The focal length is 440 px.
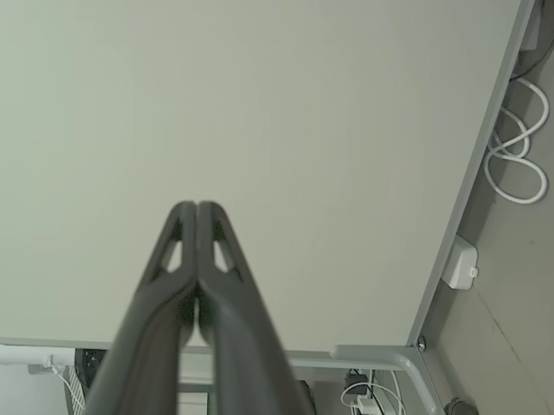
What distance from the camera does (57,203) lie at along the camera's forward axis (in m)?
0.76

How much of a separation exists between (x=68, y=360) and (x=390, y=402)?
3.004 ft

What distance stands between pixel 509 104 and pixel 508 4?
207 mm

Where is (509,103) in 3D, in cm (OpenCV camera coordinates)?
(40.4, -18.4, 83.8)

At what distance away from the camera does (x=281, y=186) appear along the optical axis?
0.80 metres

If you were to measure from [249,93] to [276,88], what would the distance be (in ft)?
0.14

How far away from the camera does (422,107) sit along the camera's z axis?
749 mm

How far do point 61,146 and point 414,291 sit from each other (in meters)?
0.75

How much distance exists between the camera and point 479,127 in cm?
78.2

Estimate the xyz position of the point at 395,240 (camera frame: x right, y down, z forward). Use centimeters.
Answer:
(22.1, 6.3, 89.2)

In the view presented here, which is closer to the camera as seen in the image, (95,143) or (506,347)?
(95,143)

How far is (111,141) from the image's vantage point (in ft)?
2.33

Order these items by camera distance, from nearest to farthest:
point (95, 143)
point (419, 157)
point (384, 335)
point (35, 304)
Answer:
point (95, 143) → point (419, 157) → point (35, 304) → point (384, 335)

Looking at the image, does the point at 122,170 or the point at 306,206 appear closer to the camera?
the point at 122,170

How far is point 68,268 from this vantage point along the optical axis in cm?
84.3

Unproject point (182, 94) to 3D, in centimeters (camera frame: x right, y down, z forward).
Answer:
(-15.2, -18.1, 68.5)

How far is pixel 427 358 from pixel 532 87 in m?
0.67

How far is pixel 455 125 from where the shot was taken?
774 mm

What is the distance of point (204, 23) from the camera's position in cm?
63.3

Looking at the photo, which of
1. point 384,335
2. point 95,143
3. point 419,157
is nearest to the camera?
point 95,143

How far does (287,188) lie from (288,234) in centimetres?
10.2

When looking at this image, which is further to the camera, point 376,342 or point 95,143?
point 376,342

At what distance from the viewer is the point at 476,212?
93.2 cm
